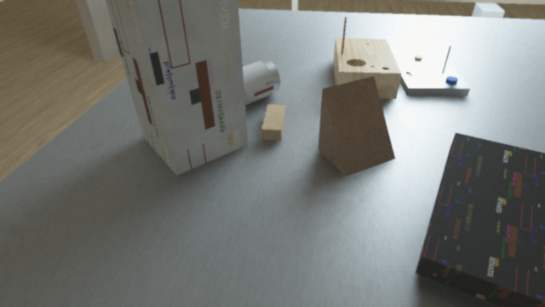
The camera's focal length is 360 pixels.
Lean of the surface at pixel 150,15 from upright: 0°
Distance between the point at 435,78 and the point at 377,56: 113 mm
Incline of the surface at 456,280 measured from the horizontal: 80°
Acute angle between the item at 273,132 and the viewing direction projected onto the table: 7°
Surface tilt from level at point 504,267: 10°
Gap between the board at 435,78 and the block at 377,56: 13 mm
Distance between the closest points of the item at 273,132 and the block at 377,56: 112 mm
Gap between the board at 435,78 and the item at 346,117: 158 mm
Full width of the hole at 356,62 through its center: 35 mm
